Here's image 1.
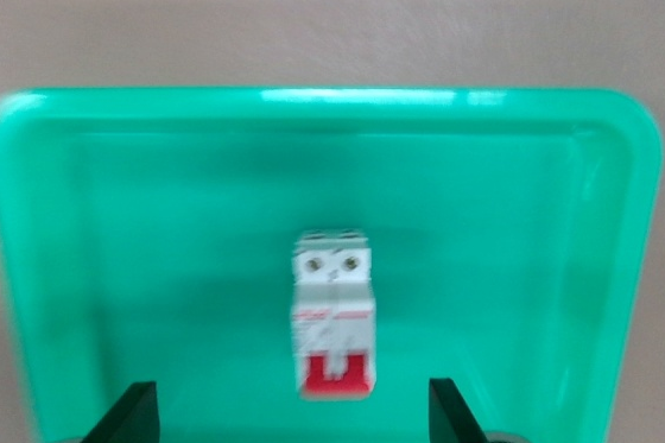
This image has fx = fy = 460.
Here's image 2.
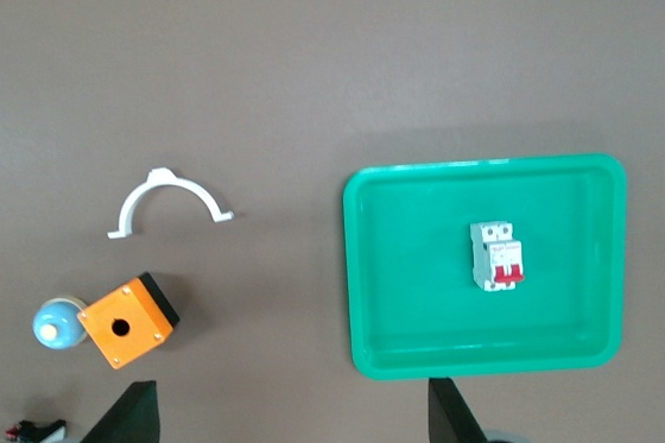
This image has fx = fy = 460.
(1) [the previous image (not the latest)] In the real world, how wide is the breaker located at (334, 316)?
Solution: 1.5 inches
